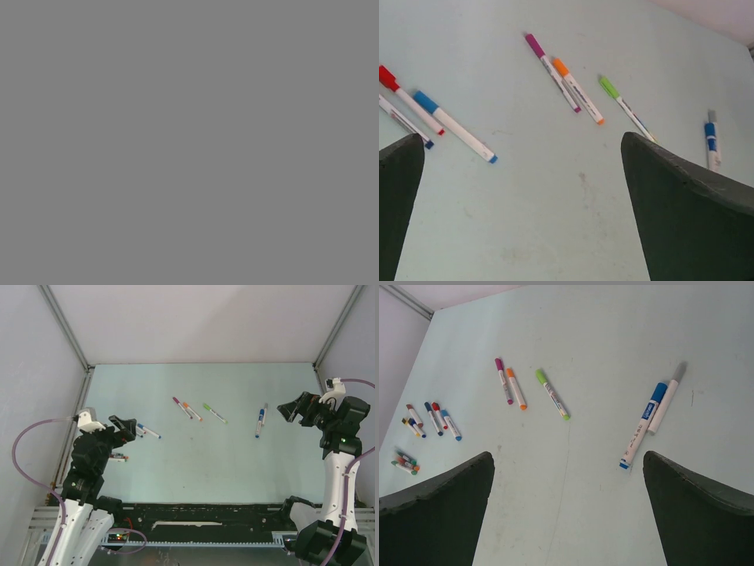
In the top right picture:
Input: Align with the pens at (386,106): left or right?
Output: Left.
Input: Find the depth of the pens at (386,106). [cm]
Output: 36.6 cm.
